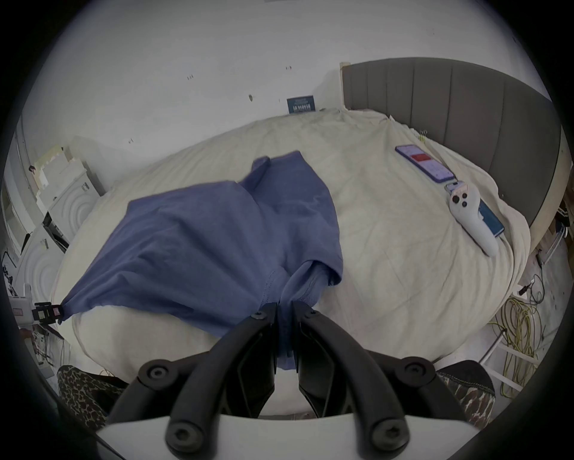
Give the 3D distance separating the surface at x=201, y=271 and the surface at x=307, y=325.
A) 0.048 metres B) 0.087 metres C) 0.027 metres D) 0.156 metres
Answer:
D
I want to know how far the surface at x=412, y=178 is from the camera.
A) 0.153 metres B) 0.273 metres C) 0.487 metres
Answer:
B
How far off is the surface at x=218, y=247 from whoever took this picture?
A) 0.195 metres B) 0.041 metres C) 0.090 metres D) 0.423 metres
Answer:
A
Answer this for the image: the surface at x=307, y=325 closer to the camera than the surface at x=320, y=142?
A) No B) Yes
Answer:
B
Which one is deeper in the image, the surface at x=305, y=202 or the surface at x=334, y=139?
A) the surface at x=305, y=202 B) the surface at x=334, y=139
Answer:
B
Find the distance between the surface at x=201, y=271 and the camera.
A) 0.294 metres B) 0.182 metres C) 0.475 metres
Answer:
B
